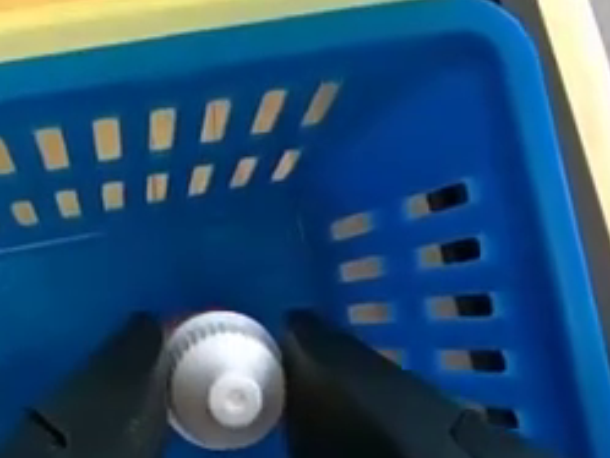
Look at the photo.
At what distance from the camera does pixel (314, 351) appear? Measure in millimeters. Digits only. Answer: 93
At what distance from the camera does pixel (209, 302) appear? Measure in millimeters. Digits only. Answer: 135
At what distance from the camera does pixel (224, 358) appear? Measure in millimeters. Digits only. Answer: 98
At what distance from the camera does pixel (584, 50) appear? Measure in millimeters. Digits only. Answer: 160
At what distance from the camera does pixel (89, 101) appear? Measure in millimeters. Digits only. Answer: 87
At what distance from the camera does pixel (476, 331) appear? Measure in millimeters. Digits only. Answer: 103
